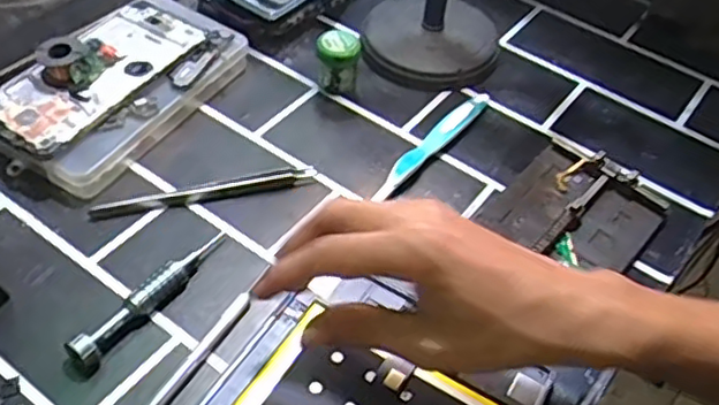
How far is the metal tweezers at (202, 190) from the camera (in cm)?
46.7
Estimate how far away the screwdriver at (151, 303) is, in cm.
40.9
